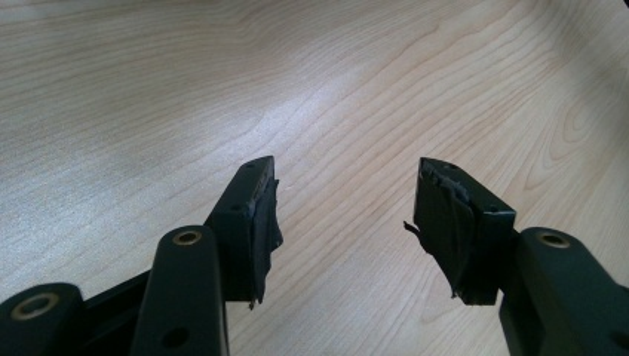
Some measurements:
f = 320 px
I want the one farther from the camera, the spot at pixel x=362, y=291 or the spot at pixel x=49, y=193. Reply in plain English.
The spot at pixel x=362, y=291 is the more distant one.
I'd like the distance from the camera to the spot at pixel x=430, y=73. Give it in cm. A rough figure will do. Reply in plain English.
About 21 centimetres from the camera.
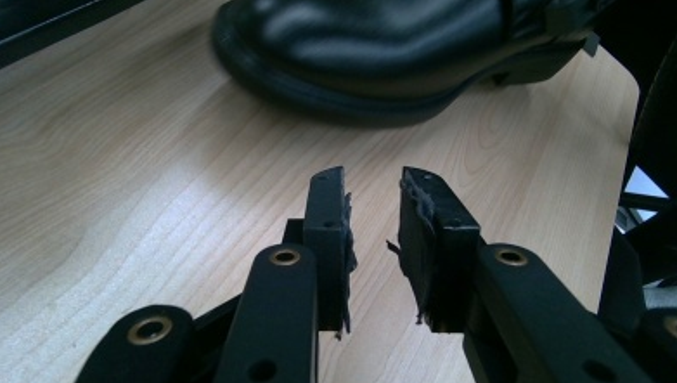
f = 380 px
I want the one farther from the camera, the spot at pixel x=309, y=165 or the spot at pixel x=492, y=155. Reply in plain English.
The spot at pixel x=492, y=155 is the more distant one.
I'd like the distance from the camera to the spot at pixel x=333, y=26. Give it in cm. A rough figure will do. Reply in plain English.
About 17 centimetres from the camera.
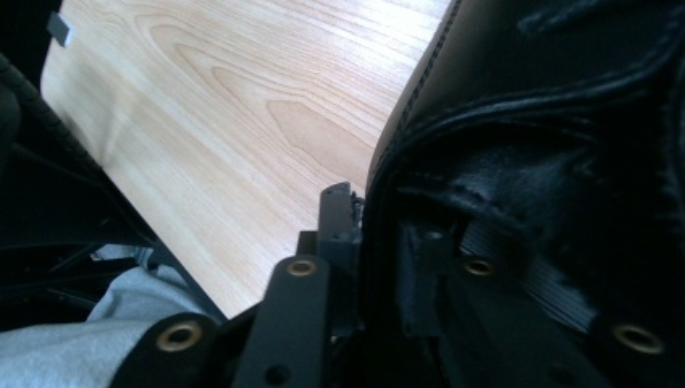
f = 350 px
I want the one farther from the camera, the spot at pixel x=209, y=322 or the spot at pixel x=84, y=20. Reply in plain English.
The spot at pixel x=84, y=20 is the more distant one.
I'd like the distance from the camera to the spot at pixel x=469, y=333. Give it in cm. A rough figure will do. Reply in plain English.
About 6 centimetres from the camera.
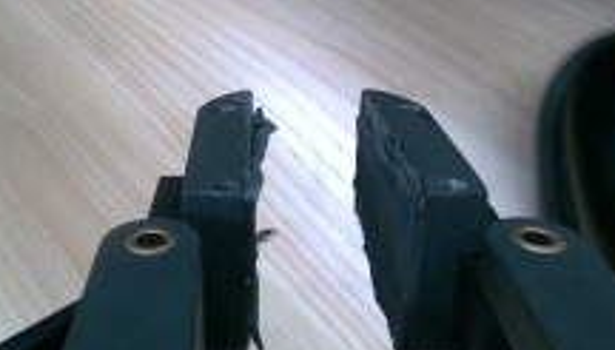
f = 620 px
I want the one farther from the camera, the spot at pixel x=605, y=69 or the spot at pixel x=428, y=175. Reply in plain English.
The spot at pixel x=605, y=69 is the more distant one.
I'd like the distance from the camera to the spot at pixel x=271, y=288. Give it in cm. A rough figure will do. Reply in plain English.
About 22 centimetres from the camera.
